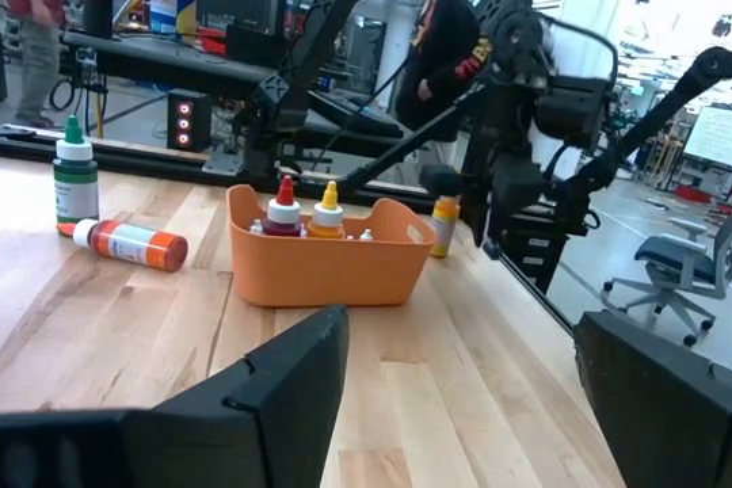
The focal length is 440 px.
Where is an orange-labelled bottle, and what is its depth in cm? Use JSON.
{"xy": [122, 241], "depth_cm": 42.6}
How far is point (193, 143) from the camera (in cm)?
82.2
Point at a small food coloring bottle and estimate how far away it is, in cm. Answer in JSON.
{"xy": [324, 225], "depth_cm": 44.2}
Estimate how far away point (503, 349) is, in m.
0.455
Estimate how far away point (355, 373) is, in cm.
37.3
